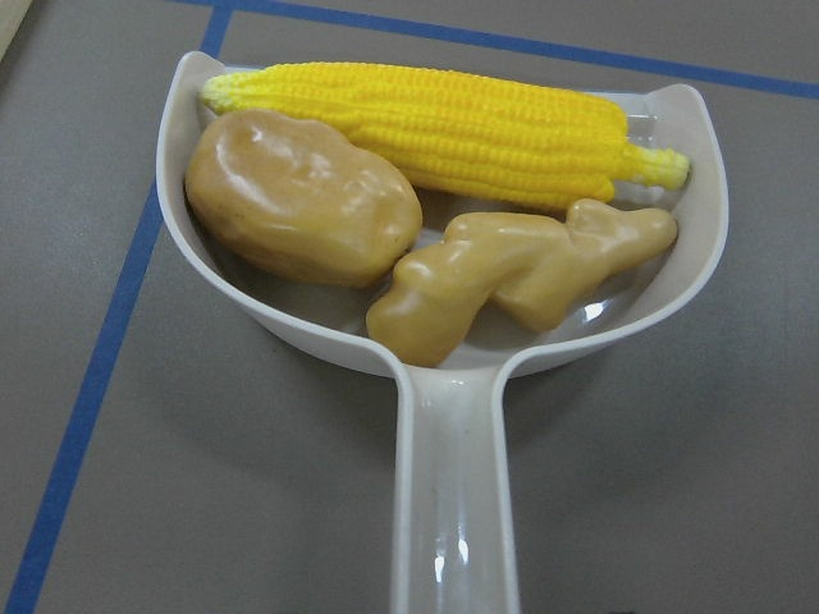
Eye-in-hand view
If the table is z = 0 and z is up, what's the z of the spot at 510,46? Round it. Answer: 0 cm
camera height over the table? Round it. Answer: 23 cm
